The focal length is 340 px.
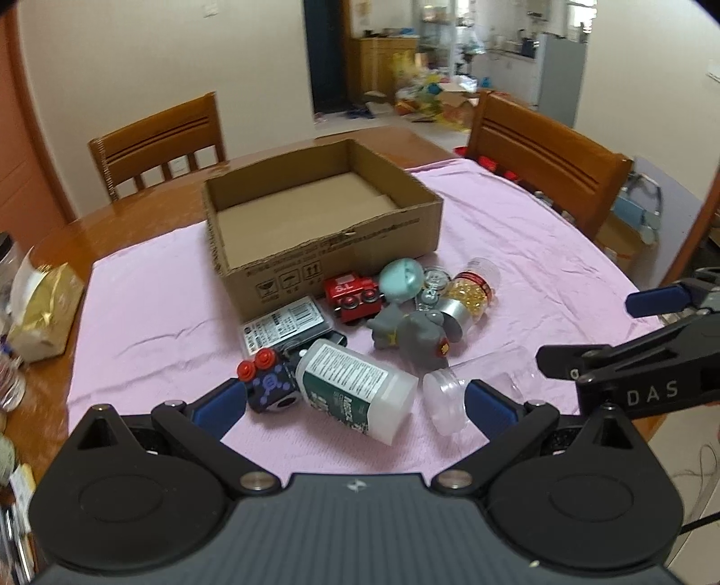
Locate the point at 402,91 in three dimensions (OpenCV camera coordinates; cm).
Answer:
(52.9, -242.3, 327.4)

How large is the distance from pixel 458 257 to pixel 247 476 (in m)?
0.383

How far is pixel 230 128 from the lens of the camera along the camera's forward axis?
72.33 inches

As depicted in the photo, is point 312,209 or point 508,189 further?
point 508,189

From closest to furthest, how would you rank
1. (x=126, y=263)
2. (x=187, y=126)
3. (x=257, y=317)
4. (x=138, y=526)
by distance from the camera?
(x=138, y=526) → (x=257, y=317) → (x=126, y=263) → (x=187, y=126)

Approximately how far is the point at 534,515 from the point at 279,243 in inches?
15.76

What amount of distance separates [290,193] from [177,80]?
177.6cm

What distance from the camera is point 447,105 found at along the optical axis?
2824 mm

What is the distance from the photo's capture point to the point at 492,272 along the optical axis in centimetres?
32.1

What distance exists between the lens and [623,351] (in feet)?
0.323

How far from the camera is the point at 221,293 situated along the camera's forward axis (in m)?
0.371

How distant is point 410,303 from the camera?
1.155 feet

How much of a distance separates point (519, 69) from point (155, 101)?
14.051ft

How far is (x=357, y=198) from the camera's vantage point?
473mm

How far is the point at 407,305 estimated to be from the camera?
350mm

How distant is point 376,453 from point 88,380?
327 millimetres

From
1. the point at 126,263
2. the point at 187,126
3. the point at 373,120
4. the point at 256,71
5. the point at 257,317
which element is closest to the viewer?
the point at 257,317

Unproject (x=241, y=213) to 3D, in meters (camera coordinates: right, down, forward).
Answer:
(-0.169, -0.131, 0.463)

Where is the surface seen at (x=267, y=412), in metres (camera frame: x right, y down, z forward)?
(-0.076, 0.095, 0.272)

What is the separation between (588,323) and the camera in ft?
1.043

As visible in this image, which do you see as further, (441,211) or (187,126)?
(187,126)

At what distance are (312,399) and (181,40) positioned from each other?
2132 mm

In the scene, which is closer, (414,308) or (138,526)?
(138,526)
